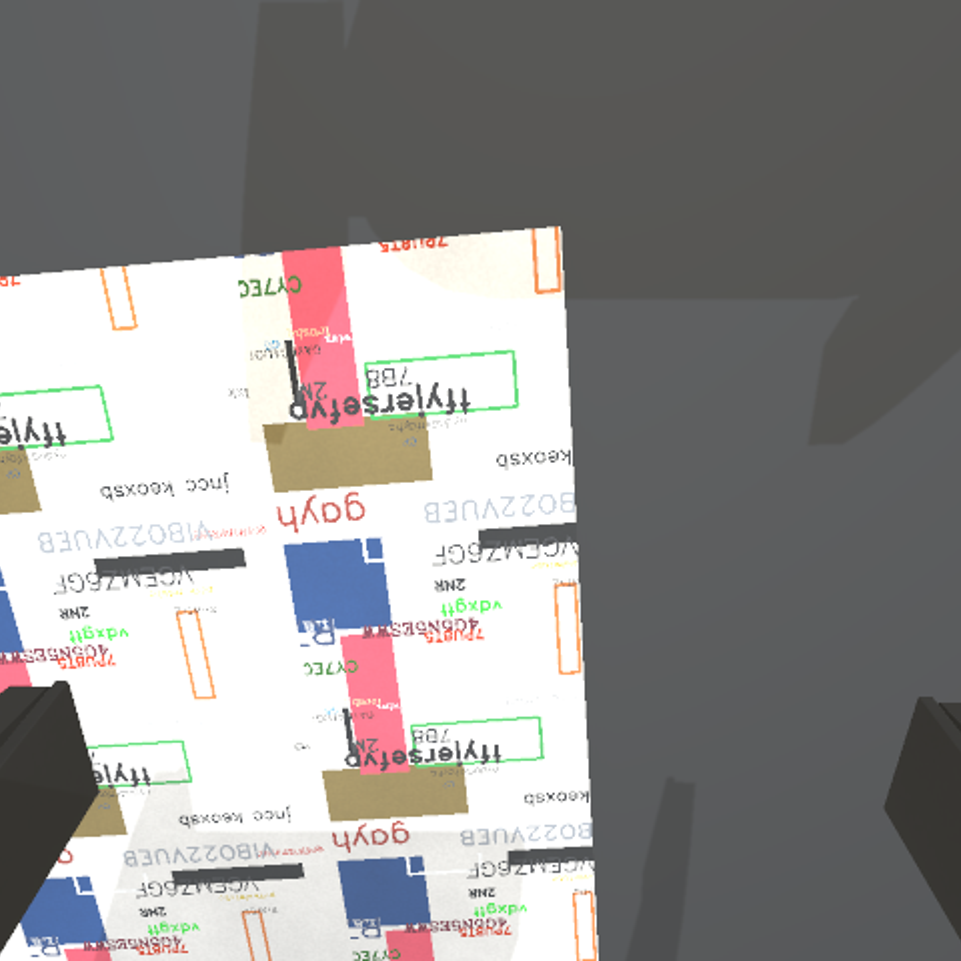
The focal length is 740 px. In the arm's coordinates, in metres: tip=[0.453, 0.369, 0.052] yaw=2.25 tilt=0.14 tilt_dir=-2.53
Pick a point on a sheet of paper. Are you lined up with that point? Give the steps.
Sheet of paper: pixel (241, 589)
Where the gripper would land: (487, 552)
Error right in the picture ≈ -0.050 m
Error up in the picture ≈ -0.008 m
Picture right, in the arm's axes = (cos(yaw), sin(yaw)) = (cos(2.25), sin(2.25)) = (-0.628, 0.778)
Picture up, in the arm's axes = (-sin(yaw), cos(yaw)) = (-0.778, -0.628)
Move = error right × picture right + error up × picture up = -0.050 × (-0.628, 0.778) + (-0.008) × (-0.778, -0.628) = (0.038, -0.034) m
Goal = tip + move = (0.453, 0.369) + (0.038, -0.034) = (0.491, 0.335) m
Distance to move = √(0.038² + (-0.034)²) = 0.051 m
Lined up (within 0.02 m)? 0.051 ≥ 0.02, so no
